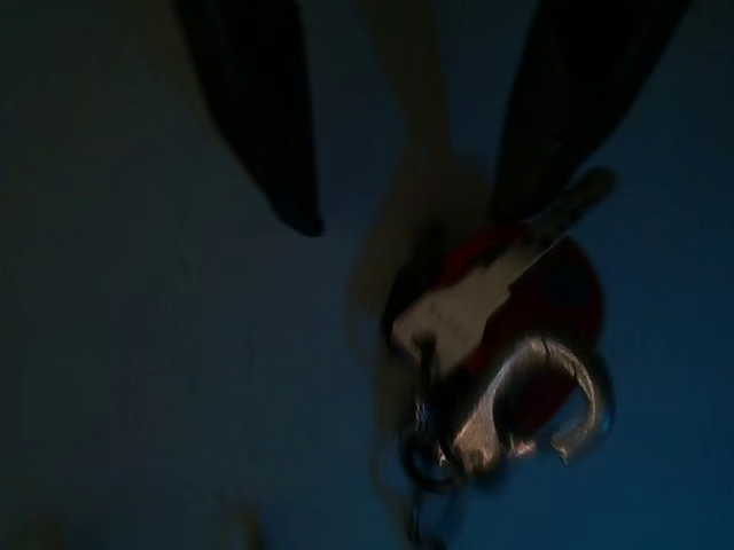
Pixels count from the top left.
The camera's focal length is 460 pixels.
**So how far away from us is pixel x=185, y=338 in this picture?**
I'd say 105mm.

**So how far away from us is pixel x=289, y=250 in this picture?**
I'd say 104mm.

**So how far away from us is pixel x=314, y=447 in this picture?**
I'd say 111mm.

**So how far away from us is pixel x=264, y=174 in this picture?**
I'd say 79mm.

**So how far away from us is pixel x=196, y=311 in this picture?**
I'd say 105mm.

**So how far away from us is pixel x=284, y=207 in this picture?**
I'd say 86mm.

